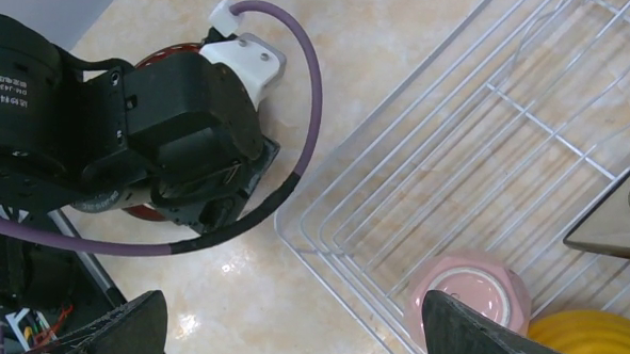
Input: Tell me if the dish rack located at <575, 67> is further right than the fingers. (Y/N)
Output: Y.
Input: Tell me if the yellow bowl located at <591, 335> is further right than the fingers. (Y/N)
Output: Y.
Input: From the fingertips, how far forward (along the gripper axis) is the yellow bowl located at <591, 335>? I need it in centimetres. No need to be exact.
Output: 7
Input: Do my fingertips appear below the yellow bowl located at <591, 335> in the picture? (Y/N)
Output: N.
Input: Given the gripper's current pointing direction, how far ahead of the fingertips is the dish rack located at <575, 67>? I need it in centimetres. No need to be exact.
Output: 29
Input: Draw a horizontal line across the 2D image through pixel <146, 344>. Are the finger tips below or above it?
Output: Above.
